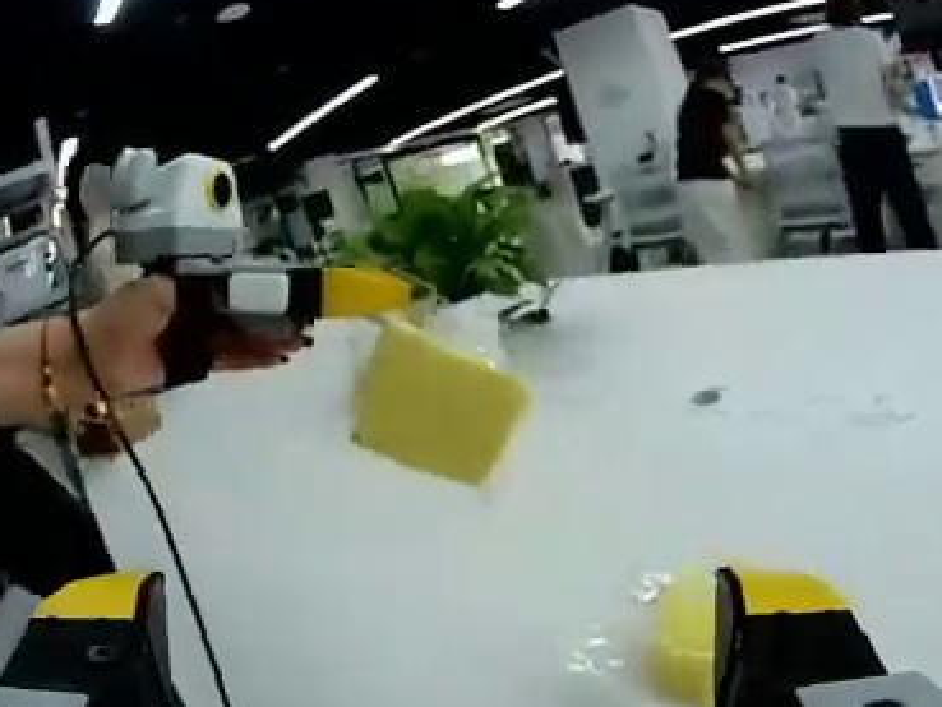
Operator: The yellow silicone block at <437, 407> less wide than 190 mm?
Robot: Yes
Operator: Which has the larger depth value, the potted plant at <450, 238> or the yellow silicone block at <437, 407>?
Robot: The potted plant
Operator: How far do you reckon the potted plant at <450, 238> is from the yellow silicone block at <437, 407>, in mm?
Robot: 589 mm
